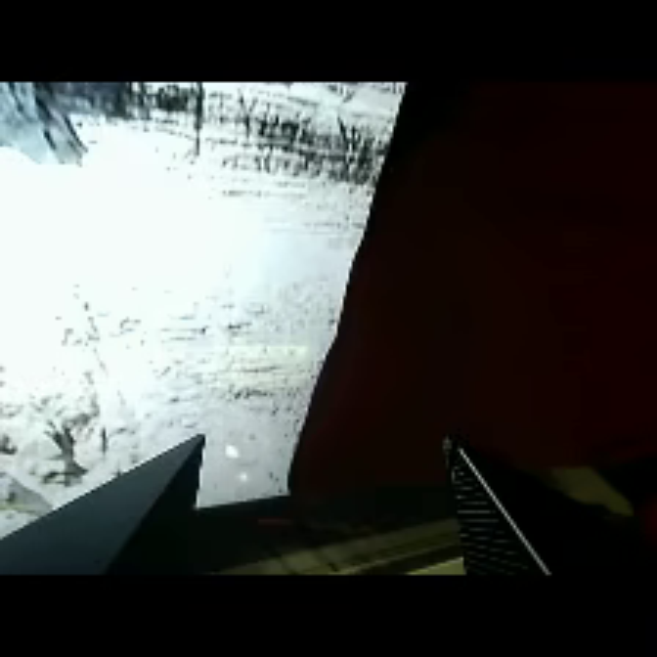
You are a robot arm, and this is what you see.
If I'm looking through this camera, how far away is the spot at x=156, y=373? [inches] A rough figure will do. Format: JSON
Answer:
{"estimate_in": 12}
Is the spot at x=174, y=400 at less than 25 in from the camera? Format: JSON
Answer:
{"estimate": true}
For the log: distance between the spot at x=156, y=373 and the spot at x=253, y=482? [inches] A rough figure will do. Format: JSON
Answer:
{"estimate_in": 3}
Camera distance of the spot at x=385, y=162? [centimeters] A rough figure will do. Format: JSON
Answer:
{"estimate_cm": 34}
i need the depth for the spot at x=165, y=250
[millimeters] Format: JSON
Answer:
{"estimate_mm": 298}
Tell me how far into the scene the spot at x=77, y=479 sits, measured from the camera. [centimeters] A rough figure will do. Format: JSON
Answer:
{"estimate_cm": 31}
